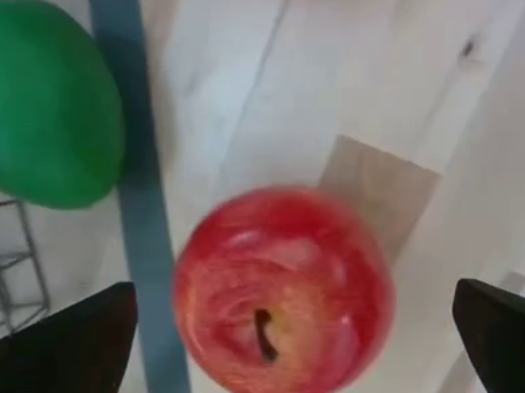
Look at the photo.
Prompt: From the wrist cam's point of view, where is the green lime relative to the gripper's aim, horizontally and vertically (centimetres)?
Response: Left: 8.9 centimetres, up: 4.7 centimetres

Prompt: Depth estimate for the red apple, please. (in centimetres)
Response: 13.6 centimetres

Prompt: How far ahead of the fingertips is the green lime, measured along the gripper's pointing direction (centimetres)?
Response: 5.6 centimetres

